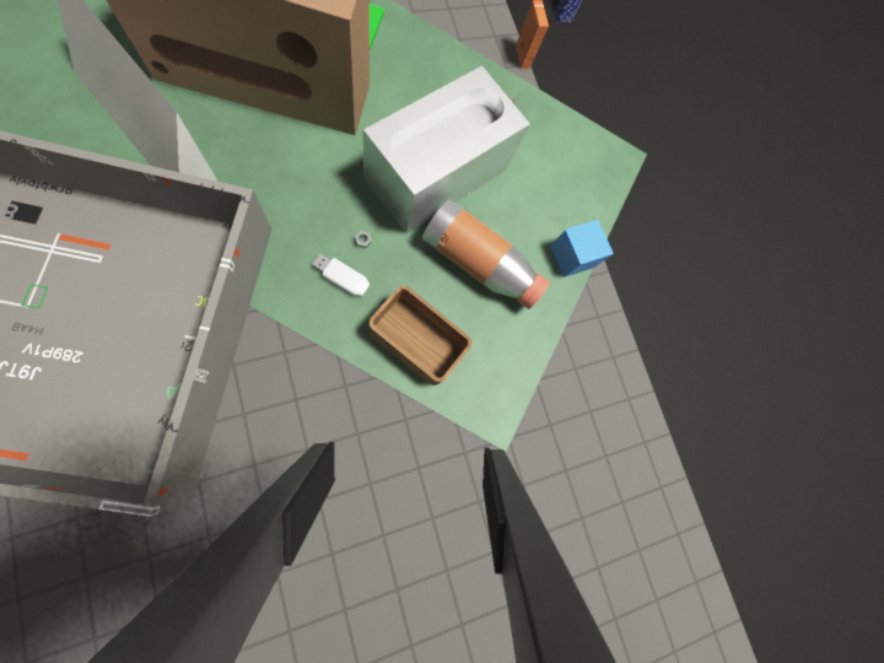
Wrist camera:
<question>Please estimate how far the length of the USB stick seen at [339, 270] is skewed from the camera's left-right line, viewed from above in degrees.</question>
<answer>30 deg.</answer>
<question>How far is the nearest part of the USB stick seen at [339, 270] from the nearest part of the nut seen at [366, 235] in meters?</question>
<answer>0.02 m.</answer>
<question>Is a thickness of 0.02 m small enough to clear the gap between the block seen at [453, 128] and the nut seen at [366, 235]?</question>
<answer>Yes.</answer>
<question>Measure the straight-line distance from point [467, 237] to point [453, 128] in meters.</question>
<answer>0.10 m.</answer>
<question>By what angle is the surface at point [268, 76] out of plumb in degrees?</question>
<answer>90 deg.</answer>
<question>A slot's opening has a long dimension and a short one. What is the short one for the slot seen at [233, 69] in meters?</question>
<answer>0.03 m.</answer>
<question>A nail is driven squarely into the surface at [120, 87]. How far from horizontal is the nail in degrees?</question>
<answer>23 deg.</answer>
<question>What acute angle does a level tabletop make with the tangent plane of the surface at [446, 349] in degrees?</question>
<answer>0 deg.</answer>
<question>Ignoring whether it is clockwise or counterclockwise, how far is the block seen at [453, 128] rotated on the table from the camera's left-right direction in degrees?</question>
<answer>38 deg.</answer>
